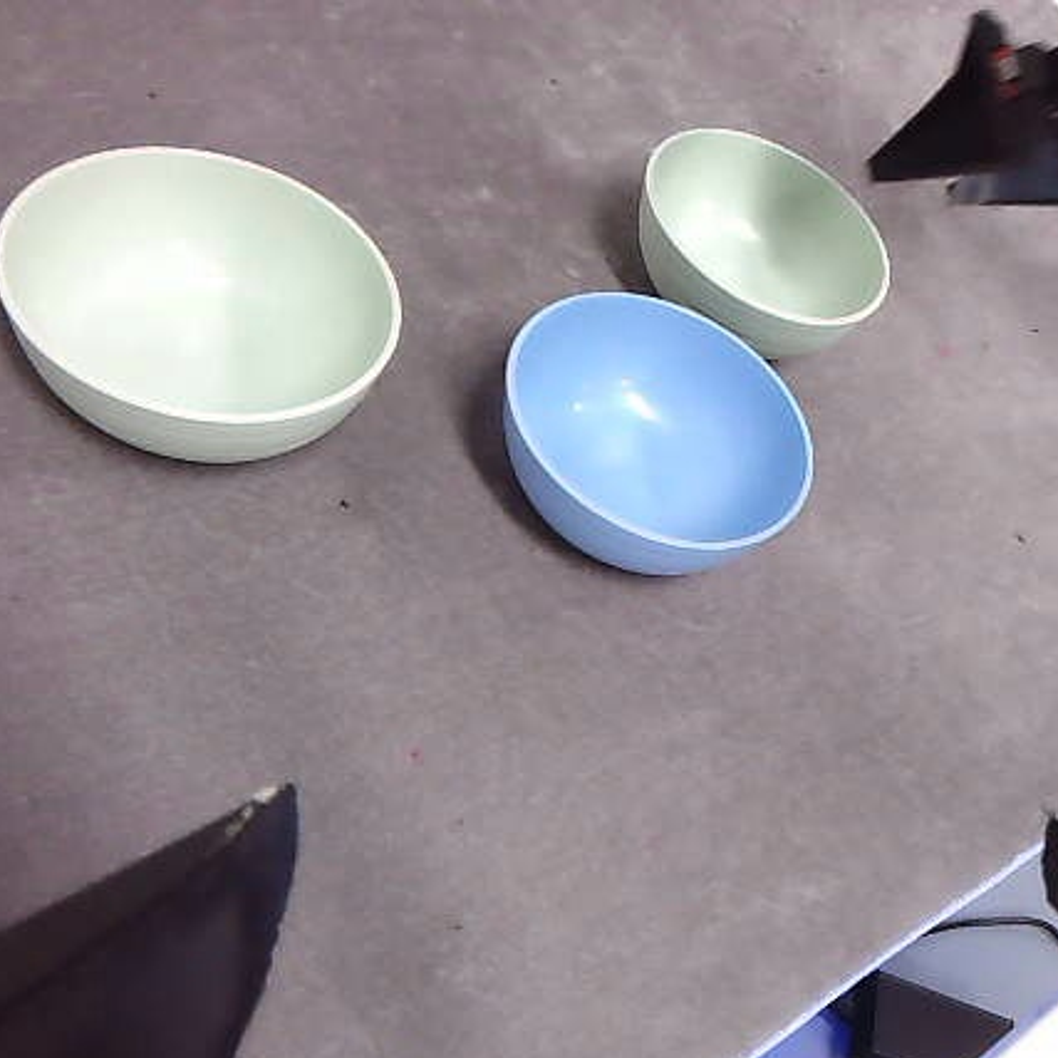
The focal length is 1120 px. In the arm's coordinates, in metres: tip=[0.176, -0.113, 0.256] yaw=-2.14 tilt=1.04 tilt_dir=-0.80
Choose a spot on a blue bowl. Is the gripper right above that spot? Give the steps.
Blue bowl: at (657, 444)
Where the gripper would land: below the image
Error right in the image ≈ 0.083 m
Error up in the image ≈ 0.317 m
Image right, in the arm's axes = (cos(yaw), sin(yaw)) = (cos(-2.14), sin(-2.14)) = (-0.539, -0.842)
Image up, in the arm's axes = (-sin(yaw), cos(yaw)) = (0.842, -0.539)
Move = error right * image right + error up * image up = 0.083 * (-0.539, -0.842) + 0.317 * (0.842, -0.539) = (0.222, -0.241) m
Goal = tip + move = (0.176, -0.113) + (0.222, -0.241) = (0.398, -0.354) m
Distance to move = sqrt(0.222^2 + (-0.241)^2) = 0.328 m
Lined up (within 0.02 m)? 0.328 >= 0.02, so no
